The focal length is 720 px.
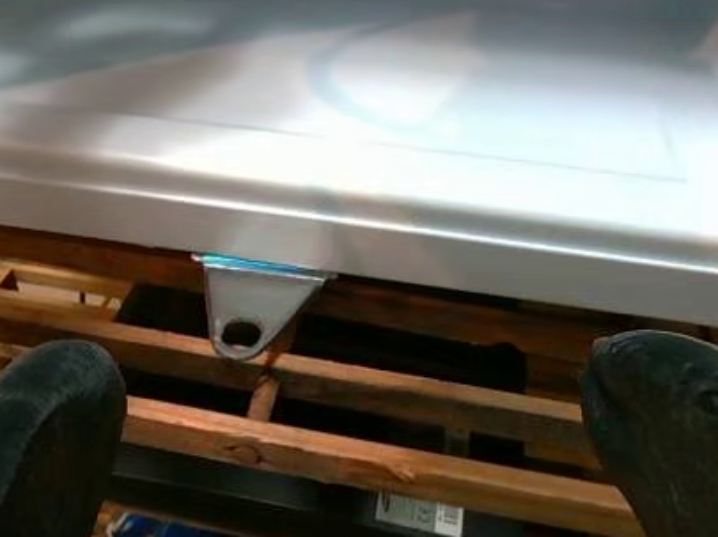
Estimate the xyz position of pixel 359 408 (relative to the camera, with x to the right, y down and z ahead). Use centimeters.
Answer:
(0.0, 4.3, 22.2)

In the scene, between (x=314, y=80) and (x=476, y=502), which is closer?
(x=476, y=502)

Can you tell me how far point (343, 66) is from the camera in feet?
0.946

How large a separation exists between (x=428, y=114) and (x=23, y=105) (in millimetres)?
142

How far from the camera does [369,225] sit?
227 mm

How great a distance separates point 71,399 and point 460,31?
0.934ft

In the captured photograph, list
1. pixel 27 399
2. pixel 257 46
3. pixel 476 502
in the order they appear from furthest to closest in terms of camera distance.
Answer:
pixel 257 46 → pixel 476 502 → pixel 27 399

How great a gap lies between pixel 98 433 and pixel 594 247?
0.566 ft

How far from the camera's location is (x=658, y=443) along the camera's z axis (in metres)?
0.087

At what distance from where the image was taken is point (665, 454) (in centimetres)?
8.5

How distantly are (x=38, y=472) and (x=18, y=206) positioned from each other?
8.07 inches

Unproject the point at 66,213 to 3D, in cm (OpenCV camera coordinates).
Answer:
(-10.2, -1.9, 24.5)

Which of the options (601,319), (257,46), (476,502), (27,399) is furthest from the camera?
(257,46)

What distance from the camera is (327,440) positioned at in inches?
8.03

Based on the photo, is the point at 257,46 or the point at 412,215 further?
the point at 257,46

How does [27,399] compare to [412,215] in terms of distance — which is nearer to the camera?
[27,399]

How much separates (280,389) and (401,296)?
5.4 cm

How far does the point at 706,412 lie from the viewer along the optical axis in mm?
77

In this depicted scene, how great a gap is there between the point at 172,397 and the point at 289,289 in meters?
0.053

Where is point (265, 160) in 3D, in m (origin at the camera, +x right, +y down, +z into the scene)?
(-0.030, -0.035, 0.232)

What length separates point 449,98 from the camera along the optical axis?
0.900ft

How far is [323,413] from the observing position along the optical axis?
8.90 inches

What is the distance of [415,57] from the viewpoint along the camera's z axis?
301 millimetres
